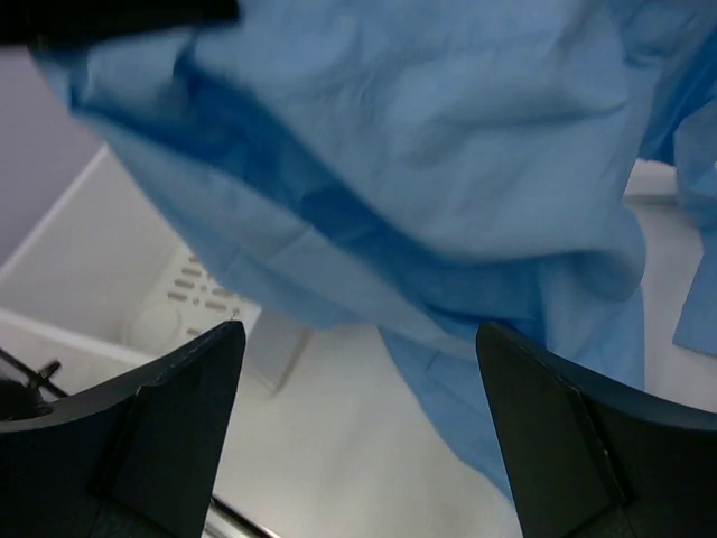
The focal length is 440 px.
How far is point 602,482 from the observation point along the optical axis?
0.240ft

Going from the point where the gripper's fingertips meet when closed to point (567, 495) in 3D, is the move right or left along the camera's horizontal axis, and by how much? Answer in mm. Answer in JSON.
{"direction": "right", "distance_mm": 42}

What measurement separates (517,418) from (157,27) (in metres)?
0.190

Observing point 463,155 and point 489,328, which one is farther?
point 463,155

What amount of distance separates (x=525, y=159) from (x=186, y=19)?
6.66 inches

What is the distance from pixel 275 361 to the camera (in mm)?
438

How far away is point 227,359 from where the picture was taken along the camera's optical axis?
13.5 cm

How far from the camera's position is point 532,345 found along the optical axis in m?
0.116

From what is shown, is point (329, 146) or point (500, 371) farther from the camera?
point (329, 146)

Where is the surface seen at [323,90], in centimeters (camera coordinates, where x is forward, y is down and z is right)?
(19.1, -8.0, -1.7)

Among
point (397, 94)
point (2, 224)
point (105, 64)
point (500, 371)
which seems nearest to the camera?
point (500, 371)

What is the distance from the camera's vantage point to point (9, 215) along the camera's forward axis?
62.1cm

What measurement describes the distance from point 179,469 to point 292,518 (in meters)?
0.376

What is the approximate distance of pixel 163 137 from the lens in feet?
0.650

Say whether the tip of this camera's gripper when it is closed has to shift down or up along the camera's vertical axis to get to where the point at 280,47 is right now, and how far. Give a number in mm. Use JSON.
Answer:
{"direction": "up", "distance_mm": 115}

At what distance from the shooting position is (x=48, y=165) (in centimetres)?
64.4

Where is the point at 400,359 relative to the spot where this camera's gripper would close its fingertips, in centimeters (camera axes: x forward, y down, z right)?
(32.4, 7.3, 4.2)

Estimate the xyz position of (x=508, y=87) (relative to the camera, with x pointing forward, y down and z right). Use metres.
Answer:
(0.198, -0.084, 0.066)

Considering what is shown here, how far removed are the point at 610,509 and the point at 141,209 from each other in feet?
1.909

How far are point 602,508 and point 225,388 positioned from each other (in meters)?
0.101

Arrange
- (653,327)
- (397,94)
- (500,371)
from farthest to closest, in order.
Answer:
1. (653,327)
2. (397,94)
3. (500,371)

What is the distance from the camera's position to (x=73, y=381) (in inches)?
21.28

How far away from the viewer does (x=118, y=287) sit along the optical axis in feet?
1.727

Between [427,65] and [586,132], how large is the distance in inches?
3.59

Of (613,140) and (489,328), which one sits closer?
(489,328)

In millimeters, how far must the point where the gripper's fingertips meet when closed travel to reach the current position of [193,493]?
68

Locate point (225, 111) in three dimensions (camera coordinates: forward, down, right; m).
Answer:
(0.208, -0.077, -0.066)
